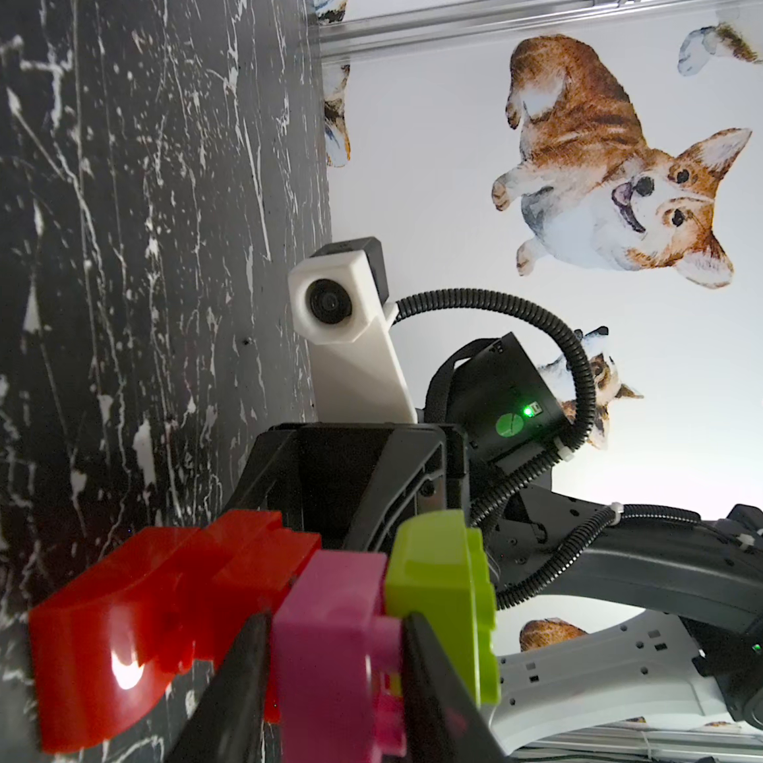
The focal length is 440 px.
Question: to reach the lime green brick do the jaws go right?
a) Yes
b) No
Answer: a

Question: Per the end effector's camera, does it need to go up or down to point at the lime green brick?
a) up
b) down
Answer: a

